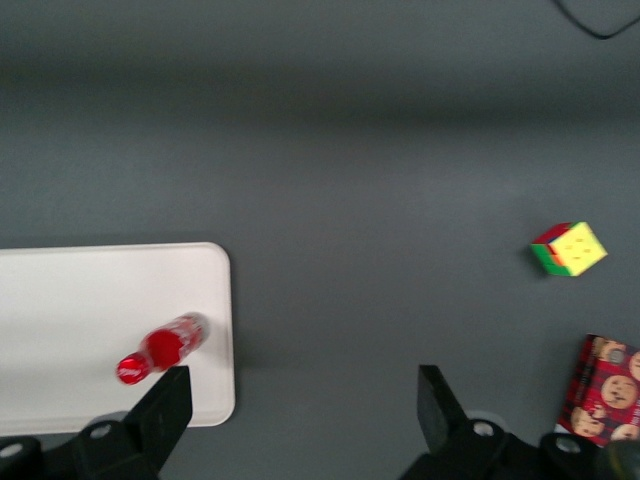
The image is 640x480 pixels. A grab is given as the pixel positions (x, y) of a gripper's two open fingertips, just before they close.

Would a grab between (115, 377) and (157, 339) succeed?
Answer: Yes

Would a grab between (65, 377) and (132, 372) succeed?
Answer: No

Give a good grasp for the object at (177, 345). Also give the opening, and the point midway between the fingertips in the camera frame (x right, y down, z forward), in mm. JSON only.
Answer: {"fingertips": [[123, 333], [142, 397]], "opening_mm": 73, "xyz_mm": [-208, 136, 415]}

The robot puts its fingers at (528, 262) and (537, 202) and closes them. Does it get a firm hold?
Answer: No

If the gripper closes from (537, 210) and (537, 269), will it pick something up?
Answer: No

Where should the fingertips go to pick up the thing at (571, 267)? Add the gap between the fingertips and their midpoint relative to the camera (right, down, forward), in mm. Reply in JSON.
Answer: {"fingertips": [[558, 278], [571, 219]], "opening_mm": 88, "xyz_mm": [349, 13, 556]}

